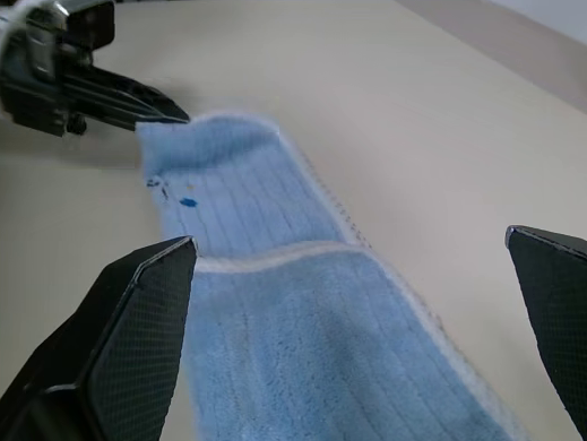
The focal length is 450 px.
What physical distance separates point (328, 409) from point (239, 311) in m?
0.064

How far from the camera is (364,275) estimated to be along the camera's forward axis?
9.41 inches

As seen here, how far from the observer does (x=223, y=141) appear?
12.75 inches

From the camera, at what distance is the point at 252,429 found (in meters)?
0.180

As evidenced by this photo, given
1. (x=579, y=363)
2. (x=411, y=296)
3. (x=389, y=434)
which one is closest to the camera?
(x=579, y=363)

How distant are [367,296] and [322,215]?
72mm

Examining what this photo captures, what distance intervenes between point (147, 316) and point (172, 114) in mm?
260

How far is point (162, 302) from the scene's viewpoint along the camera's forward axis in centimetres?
8.0

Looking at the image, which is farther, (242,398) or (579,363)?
(242,398)

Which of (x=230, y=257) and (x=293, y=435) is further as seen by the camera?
(x=230, y=257)

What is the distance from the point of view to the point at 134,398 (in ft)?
0.221

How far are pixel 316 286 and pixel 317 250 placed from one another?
1.08 inches

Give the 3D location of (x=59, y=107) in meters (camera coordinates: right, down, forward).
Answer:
(-0.147, -0.071, 0.286)

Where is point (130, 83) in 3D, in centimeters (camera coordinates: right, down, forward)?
(-10.9, -9.2, 30.4)

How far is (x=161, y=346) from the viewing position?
0.078 meters

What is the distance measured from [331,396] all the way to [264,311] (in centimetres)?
5.3

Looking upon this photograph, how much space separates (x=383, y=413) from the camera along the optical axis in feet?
0.599

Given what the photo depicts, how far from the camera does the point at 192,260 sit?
100 mm

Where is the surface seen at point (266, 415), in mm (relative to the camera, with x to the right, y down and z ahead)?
(-11, 80, 183)

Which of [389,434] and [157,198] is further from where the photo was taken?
[157,198]

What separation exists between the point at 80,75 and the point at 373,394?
25.6 cm

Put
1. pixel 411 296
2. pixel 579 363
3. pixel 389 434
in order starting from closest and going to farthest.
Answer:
1. pixel 579 363
2. pixel 389 434
3. pixel 411 296

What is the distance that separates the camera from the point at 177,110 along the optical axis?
0.316 meters
